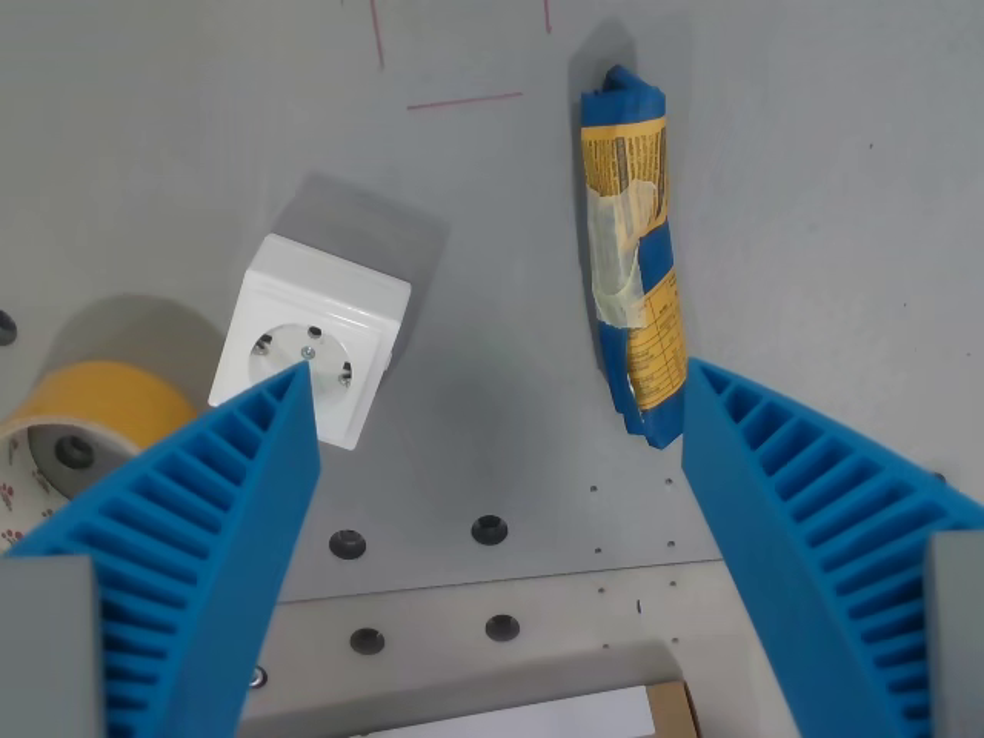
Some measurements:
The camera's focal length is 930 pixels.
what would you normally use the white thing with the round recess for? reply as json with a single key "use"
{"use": "plugging in electrical devices to power them"}
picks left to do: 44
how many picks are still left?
There are 44 picks left to do.
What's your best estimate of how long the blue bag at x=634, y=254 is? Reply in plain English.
The real-world length of the blue bag at x=634, y=254 comes to approximately 15.5 cm.
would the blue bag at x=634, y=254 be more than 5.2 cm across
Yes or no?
No
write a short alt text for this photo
A gripper with two blue ribbed fingers hovers over a grey surface holding a white power socket, a blue and yellow packet and a roll of tape.
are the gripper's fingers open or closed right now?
open
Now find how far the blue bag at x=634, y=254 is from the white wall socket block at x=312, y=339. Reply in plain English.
As the crow flies, the white wall socket block at x=312, y=339 to the blue bag at x=634, y=254 is 13.2 cm.
